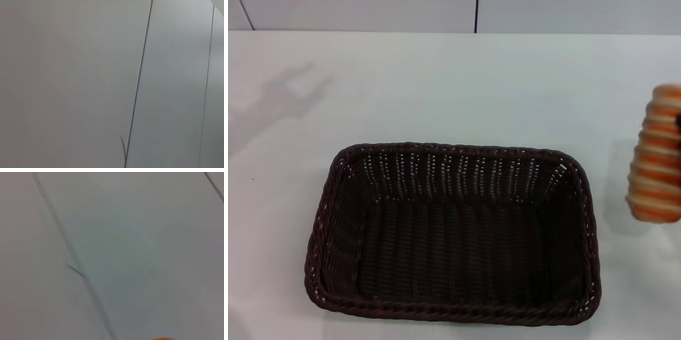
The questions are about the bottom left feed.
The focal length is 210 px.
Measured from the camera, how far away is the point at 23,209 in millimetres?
431

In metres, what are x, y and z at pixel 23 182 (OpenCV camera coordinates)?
(-0.189, -0.153, 0.444)

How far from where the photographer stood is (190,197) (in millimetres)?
443

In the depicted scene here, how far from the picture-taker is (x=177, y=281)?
1.289 feet

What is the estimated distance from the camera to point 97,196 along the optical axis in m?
0.44

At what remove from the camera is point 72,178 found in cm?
44.8

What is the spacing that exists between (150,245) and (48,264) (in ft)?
0.65

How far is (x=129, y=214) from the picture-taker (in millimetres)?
427

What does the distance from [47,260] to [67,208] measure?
0.12m

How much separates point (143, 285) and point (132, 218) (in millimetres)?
136

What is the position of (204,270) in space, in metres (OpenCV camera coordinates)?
(0.168, 0.025, 0.397)

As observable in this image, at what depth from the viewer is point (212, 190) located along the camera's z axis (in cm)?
43.5

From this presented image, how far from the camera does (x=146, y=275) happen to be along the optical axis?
39.6 cm

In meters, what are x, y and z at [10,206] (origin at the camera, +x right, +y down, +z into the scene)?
(-0.209, -0.100, 0.432)

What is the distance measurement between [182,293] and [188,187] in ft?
0.72

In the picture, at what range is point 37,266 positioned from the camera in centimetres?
40.3

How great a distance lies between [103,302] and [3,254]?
0.691 ft

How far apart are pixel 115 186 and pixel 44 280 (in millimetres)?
235
